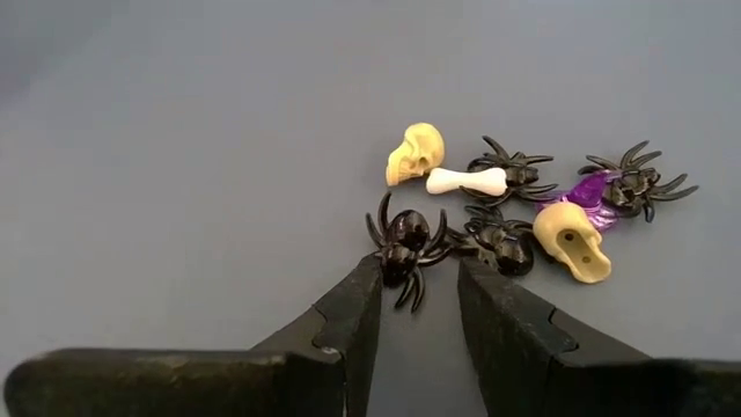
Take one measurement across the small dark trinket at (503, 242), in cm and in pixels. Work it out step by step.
True size ≈ 2.2 cm
Endpoints: (465, 224), (533, 257)
Size in the image = √((533 - 465)² + (257 - 224)²) = 76 px
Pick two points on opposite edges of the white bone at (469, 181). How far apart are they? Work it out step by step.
True size ≈ 2.4 cm
Endpoints: (426, 181), (505, 181)
Size in the image = 505 - 426 = 79 px
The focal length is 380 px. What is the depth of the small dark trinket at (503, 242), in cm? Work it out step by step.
Depth = focal length · true size / size in the image = 380 · 2.2 / 76 = 11.0 cm
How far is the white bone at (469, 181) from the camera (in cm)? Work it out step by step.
Depth = focal length · true size / size in the image = 380 · 2.4 / 79 = 11.5 cm
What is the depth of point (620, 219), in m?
0.115
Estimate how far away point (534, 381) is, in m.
0.062
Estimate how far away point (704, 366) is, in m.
0.034
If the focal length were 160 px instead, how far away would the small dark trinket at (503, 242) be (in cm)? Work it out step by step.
Depth = focal length · true size / size in the image = 160 · 2.2 / 76 = 4.6 cm
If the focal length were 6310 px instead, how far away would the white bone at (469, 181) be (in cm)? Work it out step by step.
Depth = focal length · true size / size in the image = 6310 · 2.4 / 79 = 191.7 cm
